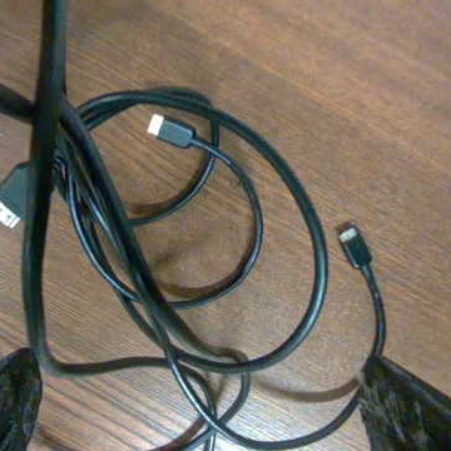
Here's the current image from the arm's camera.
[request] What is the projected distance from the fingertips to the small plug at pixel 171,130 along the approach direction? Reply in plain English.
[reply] 0.199 m.
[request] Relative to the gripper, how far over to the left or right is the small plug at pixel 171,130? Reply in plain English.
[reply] Should be 0.023 m to the left.
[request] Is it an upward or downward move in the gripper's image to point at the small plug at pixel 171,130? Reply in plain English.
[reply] Shift up, then it points at the small plug at pixel 171,130.
